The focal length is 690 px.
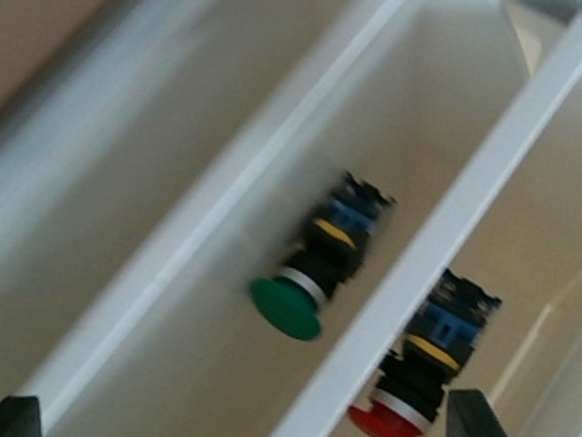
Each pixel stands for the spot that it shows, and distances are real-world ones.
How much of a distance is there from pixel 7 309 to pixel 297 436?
0.144 metres

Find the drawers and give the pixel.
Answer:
(251, 247)

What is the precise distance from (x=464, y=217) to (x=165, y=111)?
0.138 meters

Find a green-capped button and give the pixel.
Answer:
[311, 281]

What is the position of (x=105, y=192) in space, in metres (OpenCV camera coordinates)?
(-0.078, -0.011, 0.288)

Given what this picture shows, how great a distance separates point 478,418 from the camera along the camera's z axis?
0.455 ft

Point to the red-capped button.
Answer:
(414, 388)

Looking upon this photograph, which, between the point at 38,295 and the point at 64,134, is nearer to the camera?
the point at 64,134

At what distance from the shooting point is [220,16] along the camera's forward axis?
11.23 inches

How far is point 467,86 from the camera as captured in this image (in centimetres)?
32.2

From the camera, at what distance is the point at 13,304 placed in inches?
11.01

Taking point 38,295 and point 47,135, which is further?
point 38,295

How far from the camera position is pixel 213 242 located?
0.240 metres

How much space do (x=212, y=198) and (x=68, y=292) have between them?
0.106 metres

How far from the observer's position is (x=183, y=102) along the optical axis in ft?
0.963

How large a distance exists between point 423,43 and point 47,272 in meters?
0.192

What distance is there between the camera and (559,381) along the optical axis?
292mm

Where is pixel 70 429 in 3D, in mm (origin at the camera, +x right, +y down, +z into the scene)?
(-88, 83, 282)

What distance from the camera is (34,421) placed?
0.152m
